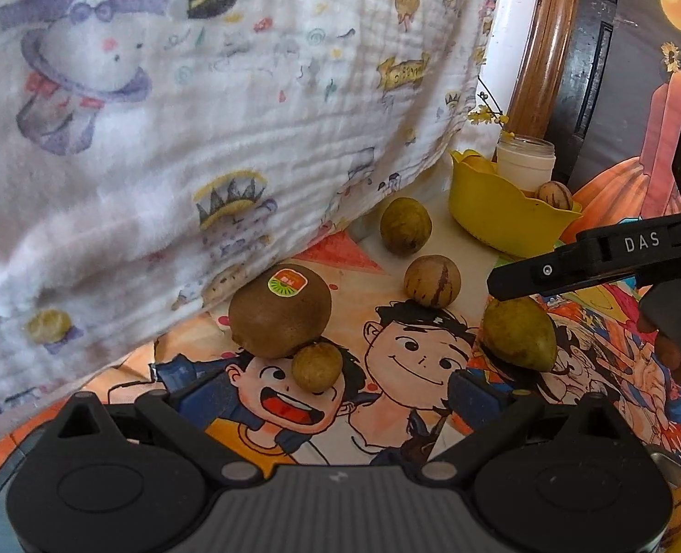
- which farther pixel (144, 183) or pixel (289, 357): pixel (289, 357)
- sensor-to-pixel (579, 274) distance (mm): 133
- lens-to-pixel (160, 138) distance (mm): 83
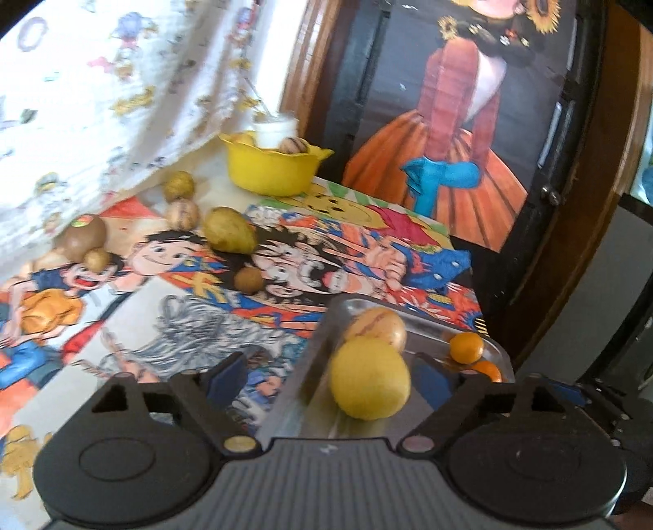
- which farther pixel (200, 201) or pixel (540, 184): pixel (540, 184)
- sensor-to-pixel (260, 246) distance (mm): 387
- lens-to-pixel (296, 173) distance (mm): 512
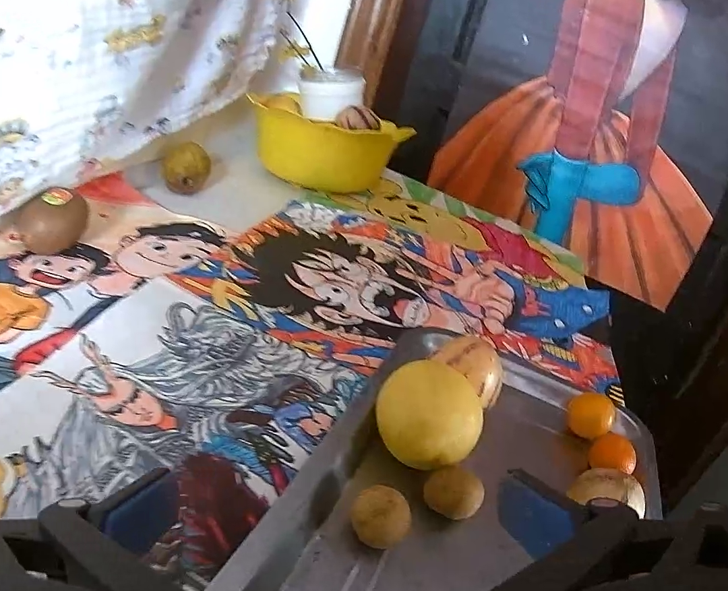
- which farther pixel (712, 403) or pixel (173, 207): pixel (712, 403)
- sensor-to-pixel (478, 585) distance (mm): 198
- lens-to-pixel (208, 496) distance (mm): 192
